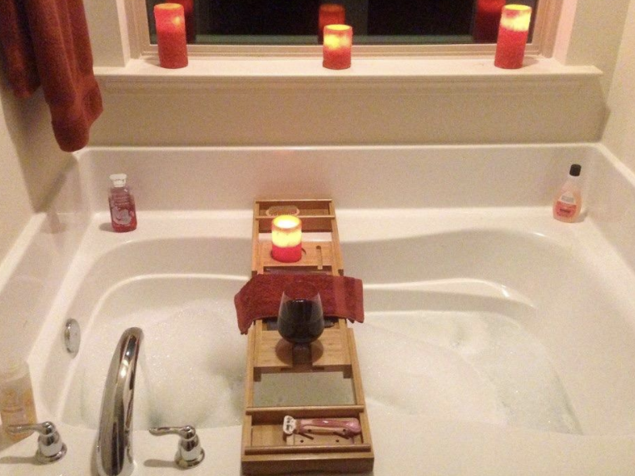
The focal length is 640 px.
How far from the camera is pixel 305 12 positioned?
69.6 inches

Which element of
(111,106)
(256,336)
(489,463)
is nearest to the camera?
(489,463)

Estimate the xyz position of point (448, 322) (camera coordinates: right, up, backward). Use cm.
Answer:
(34, -22, -168)

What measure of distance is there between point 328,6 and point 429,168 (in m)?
0.52

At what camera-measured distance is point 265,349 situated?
123cm

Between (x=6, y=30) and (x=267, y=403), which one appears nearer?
(x=6, y=30)

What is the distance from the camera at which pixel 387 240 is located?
1658 millimetres

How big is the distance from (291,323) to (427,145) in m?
0.73

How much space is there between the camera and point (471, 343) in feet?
5.28

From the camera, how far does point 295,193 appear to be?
5.65ft

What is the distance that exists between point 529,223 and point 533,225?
12mm

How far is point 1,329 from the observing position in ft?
3.57

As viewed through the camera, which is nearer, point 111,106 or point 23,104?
point 23,104

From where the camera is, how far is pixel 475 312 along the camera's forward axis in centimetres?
171

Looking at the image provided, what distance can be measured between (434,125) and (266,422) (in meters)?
0.93

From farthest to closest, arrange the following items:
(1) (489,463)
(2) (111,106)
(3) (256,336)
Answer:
(2) (111,106)
(3) (256,336)
(1) (489,463)

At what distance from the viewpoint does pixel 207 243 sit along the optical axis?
1.64 meters

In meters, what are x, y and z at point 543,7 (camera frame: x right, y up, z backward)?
(0.60, 0.61, -1.70)

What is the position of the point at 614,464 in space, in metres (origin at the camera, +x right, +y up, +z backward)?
(0.47, -0.36, -1.01)

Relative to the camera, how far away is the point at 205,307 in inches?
64.6

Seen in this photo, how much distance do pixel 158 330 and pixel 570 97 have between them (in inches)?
46.9

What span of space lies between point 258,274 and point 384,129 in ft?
1.73

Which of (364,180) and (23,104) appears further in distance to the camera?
(364,180)
